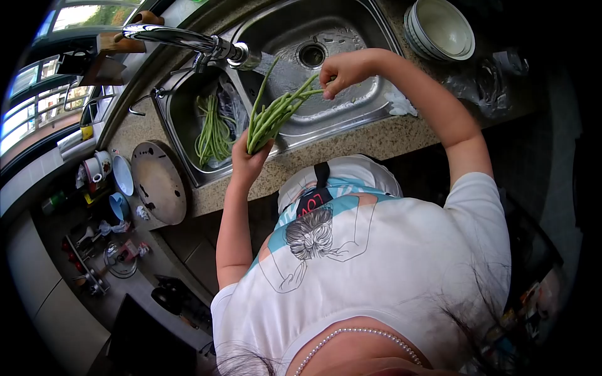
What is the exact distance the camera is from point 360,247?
0.19 metres

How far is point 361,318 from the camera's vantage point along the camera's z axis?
0.485 ft

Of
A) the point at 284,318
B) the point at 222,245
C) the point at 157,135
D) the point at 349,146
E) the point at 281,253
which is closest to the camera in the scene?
the point at 284,318

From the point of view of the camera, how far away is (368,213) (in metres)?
0.20

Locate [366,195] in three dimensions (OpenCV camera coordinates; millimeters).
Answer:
(90, 14, 229)

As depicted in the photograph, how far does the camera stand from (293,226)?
0.24 m

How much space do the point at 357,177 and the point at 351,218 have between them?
18.2 cm

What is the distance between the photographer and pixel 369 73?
0.24 meters

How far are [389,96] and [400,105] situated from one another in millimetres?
42

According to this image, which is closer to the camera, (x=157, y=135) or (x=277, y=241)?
(x=277, y=241)

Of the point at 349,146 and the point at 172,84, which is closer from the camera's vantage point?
the point at 349,146

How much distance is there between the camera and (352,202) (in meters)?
0.22

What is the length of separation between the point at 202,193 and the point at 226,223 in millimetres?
329

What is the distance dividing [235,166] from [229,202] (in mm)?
77

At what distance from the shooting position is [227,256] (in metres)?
0.37

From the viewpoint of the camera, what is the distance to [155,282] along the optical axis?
110.5 cm

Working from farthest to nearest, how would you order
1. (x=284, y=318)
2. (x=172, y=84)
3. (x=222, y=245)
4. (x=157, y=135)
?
(x=157, y=135) → (x=172, y=84) → (x=222, y=245) → (x=284, y=318)

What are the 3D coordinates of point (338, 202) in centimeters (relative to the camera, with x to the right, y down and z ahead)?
(5.4, 2.3, 23.3)

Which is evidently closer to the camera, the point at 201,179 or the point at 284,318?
the point at 284,318

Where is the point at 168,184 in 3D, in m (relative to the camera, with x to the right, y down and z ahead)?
(-0.465, 0.001, 0.605)

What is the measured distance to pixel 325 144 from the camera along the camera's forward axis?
1.601ft

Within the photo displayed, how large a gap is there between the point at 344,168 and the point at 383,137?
162 mm

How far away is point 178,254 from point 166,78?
3.441 feet
